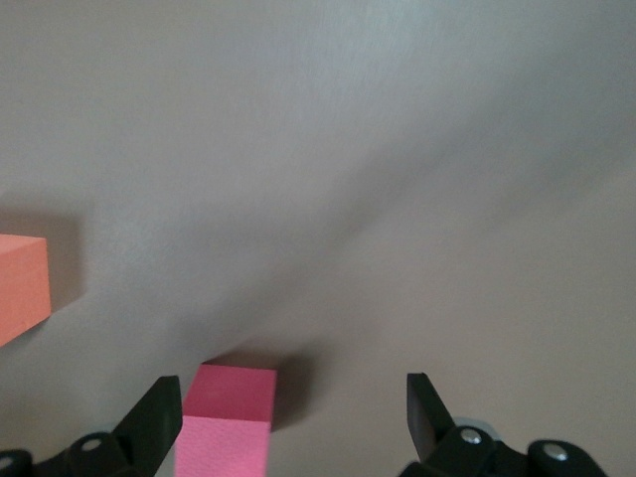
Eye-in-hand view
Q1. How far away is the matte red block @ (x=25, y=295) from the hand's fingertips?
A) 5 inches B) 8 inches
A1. B

